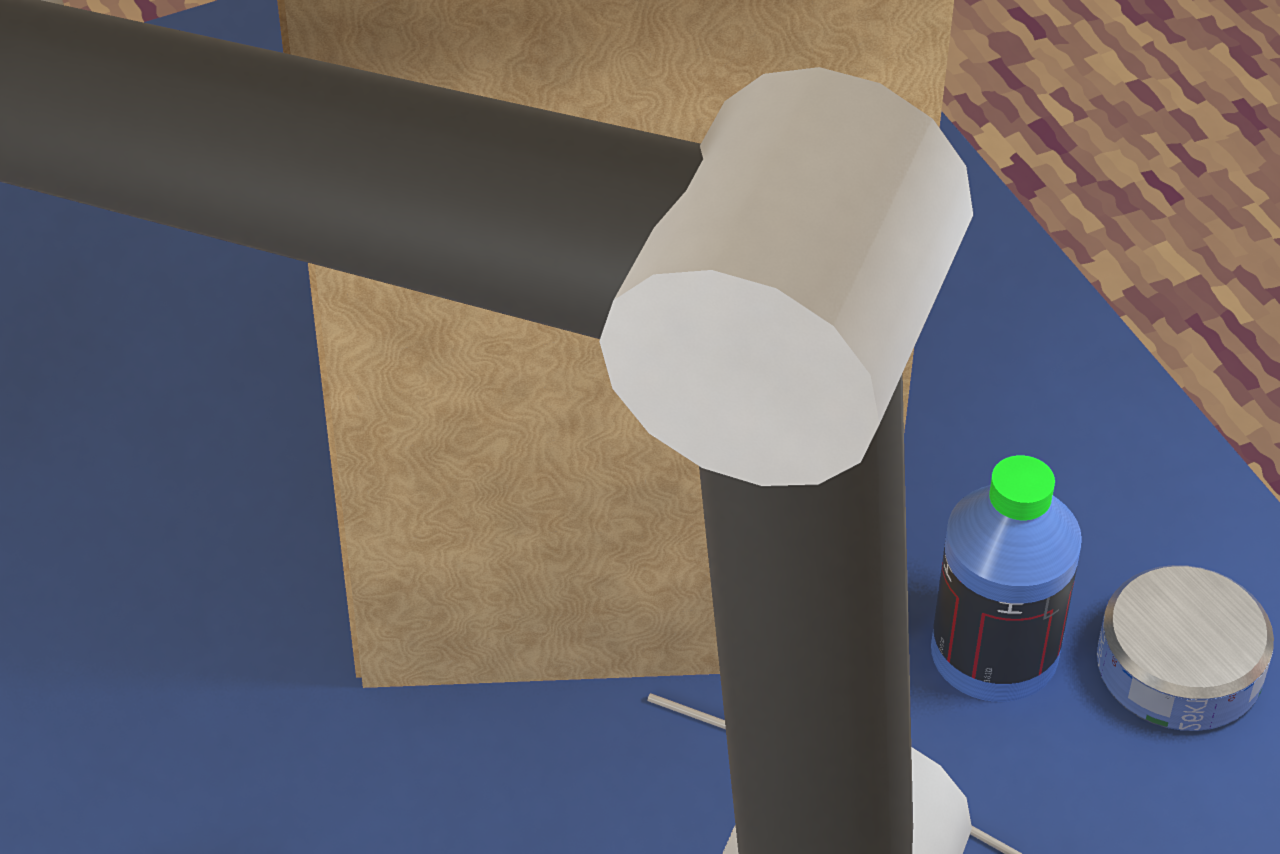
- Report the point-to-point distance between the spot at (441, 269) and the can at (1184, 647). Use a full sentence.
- The straight-line distance between the spot at (441, 269) and the can at (1184, 647) is 58 centimeters.
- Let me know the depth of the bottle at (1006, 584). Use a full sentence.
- The bottle at (1006, 584) sits 133 centimeters from the camera.
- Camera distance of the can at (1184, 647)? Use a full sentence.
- In camera coordinates, the can at (1184, 647) has a depth of 138 centimeters.
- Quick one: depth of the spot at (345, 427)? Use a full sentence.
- The spot at (345, 427) sits 125 centimeters from the camera.
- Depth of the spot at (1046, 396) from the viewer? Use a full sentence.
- In camera coordinates, the spot at (1046, 396) has a depth of 154 centimeters.
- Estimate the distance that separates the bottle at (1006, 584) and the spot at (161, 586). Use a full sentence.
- A string stretched from the bottle at (1006, 584) to the spot at (161, 586) would measure 44 centimeters.
